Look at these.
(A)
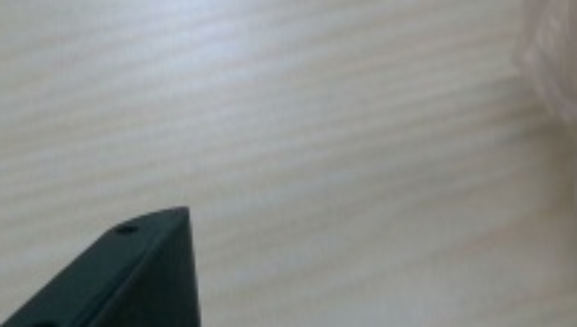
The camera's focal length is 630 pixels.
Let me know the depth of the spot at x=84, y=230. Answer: ~18.1 cm
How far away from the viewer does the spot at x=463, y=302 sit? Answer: ~16.1 cm
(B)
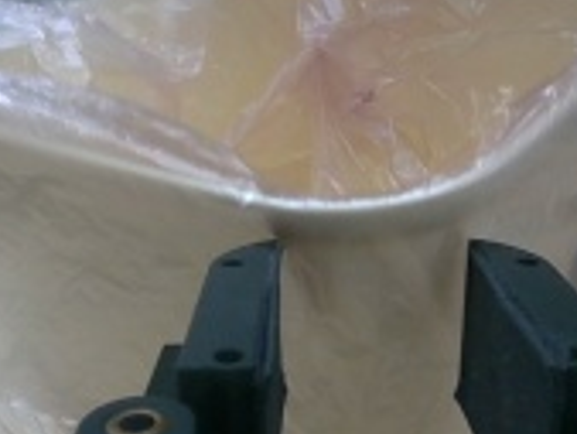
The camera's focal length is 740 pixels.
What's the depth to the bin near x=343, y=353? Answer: ~11.8 cm
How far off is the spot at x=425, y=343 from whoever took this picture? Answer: ~11.8 cm
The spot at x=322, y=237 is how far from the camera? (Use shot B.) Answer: ~10.2 cm
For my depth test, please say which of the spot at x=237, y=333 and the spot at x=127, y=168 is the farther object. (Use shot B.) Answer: the spot at x=127, y=168
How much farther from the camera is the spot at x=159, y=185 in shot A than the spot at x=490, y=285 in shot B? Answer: 9.8 cm
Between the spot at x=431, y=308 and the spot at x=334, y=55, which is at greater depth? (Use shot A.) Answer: the spot at x=334, y=55
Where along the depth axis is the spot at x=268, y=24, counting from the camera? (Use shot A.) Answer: ~23.5 cm
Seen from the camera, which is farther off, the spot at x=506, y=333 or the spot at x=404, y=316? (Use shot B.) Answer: the spot at x=404, y=316
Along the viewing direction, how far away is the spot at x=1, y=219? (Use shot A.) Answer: ~18.4 cm
